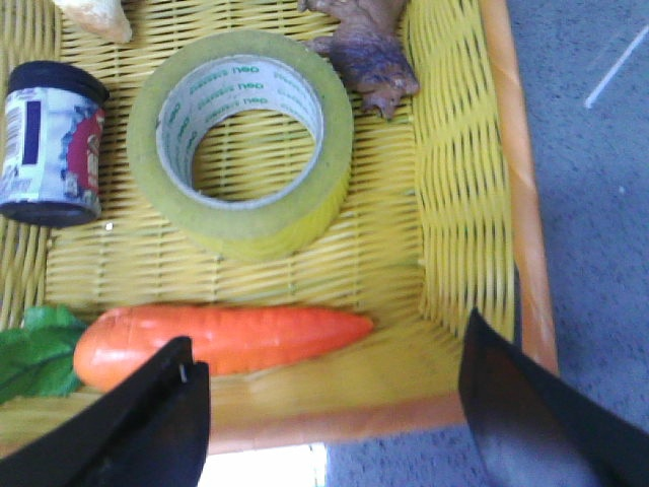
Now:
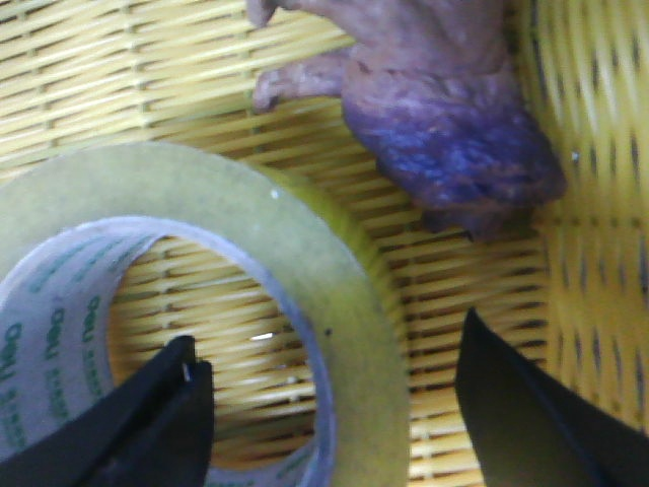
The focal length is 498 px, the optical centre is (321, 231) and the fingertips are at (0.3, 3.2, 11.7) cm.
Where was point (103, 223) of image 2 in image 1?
[235, 57]
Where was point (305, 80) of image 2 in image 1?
[313, 44]
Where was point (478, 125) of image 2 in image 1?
[383, 50]
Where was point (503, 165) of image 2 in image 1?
[392, 65]
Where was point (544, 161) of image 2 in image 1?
[409, 71]
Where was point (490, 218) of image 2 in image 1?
[389, 101]
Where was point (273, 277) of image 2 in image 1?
[304, 76]
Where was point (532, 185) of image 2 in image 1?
[404, 79]
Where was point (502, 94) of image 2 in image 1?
[392, 42]
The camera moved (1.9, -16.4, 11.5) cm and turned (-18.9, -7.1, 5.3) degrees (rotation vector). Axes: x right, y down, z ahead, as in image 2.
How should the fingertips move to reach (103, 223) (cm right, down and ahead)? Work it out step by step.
Same point in image 1: (235, 57)
Lens distortion: small
Corrected for the turn = (235, 57) rotated by (18.9, 7.1, -5.3) degrees = (261, -146)
Shift in y = -146 - 223 = -369 px
Pixels from centre = -146 - 231 = -377 px
Depth = (focal length * move down - pixels from centre * move ahead) / shift = (498 * (-16.4) - (-377) * 11.5) / (-369) = (-8167.2 - (-4335.5)) / (-369) = -3831.7 / (-369) = 10.4 cm
Right of the camera = (x - centre x) * depth / focal length = (103 - 321) * 10.4 / 498 = -4.6 cm
Down from the camera = (y - centre y) * depth / focal length = (223 - 231) * 10.4 / 498 = -0.2 cm
From the fingertips = (right, down, depth) - fingertips = (-4.6, -0.2, 10.4) - (0.3, 3.2, 11.7) = (-4.9, -3.4, -1.3) cm
Would closing now pinch that exact spot? no
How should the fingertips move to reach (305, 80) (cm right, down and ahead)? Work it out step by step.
Same point in image 1: (313, 44)
Lens distortion: small
Corrected for the turn = (313, 44) rotated by (18.9, 7.1, -5.3) degrees = (350, -182)
Shift in y = -182 - 80 = -262 px
Pixels from centre = -182 - 231 = -413 px
Depth = (focal length * move down - pixels from centre * move ahead) / shift = (498 * (-16.4) - (-413) * 11.5) / (-262) = (-8167.2 - (-4749.5)) / (-262) = -3417.7 / (-262) = 13.0 cm
Right of the camera = (x - centre x) * depth / focal length = (305 - 321) * 13.0 / 498 = -0.4 cm
Down from the camera = (y - centre y) * depth / focal length = (80 - 231) * 13.0 / 498 = -3.9 cm
From the fingertips = (right, down, depth) - fingertips = (-0.4, -3.9, 13.0) - (0.3, 3.2, 11.7) = (-0.7, -7.1, 1.3) cm
Would closing now pinch that exact spot? no
